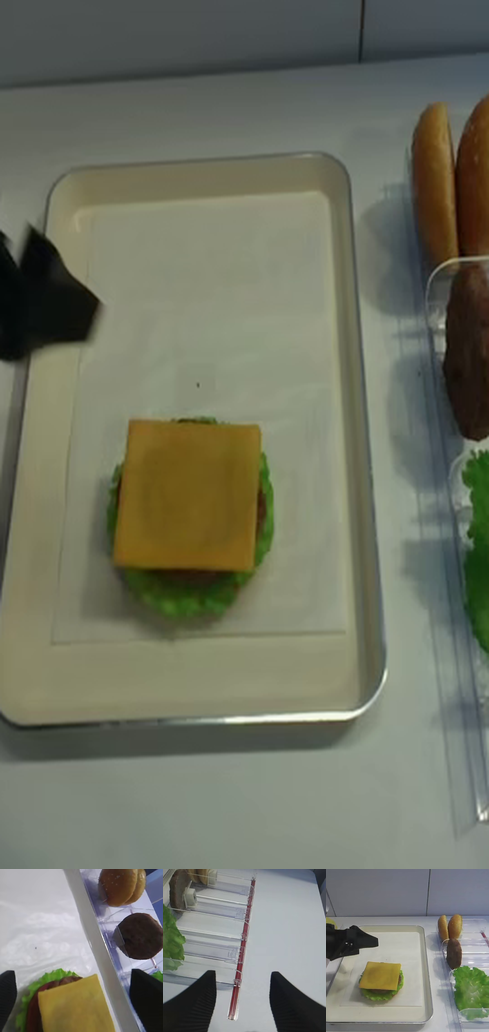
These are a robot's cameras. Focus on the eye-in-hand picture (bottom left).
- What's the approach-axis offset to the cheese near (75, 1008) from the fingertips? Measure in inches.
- 1.3 inches forward.
